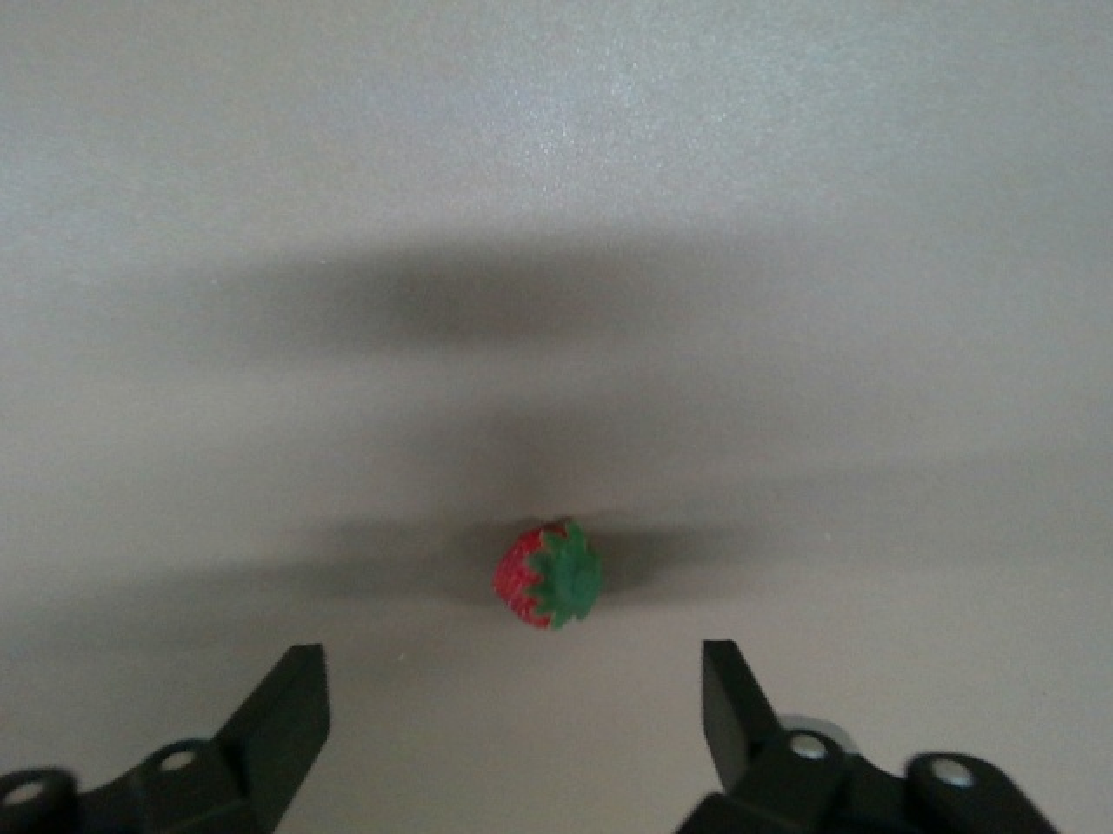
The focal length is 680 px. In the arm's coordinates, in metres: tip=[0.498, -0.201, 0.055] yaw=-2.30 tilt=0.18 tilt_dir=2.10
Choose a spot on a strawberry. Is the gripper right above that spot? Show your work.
Strawberry: pixel (550, 574)
Where the gripper would land: (532, 569)
Error right in the image ~ 0.006 m
Error up in the image ~ -0.002 m
Image right, in the arm's axes = (cos(yaw), sin(yaw)) = (cos(-2.30), sin(-2.30)) = (-0.666, -0.746)
Image up, in the arm's axes = (-sin(yaw), cos(yaw)) = (0.746, -0.666)
Move = error right * image right + error up * image up = 0.006 * (-0.666, -0.746) + (-0.002) * (0.746, -0.666) = (-0.005, -0.003) m
Target = tip + move = (0.498, -0.201) + (-0.005, -0.003) = (0.493, -0.204) m
Length of the move = sqrt((-0.005)**2 + (-0.003)**2) = 0.006 m
Lined up (within 0.02 m)? 0.006 < 0.02, so yes
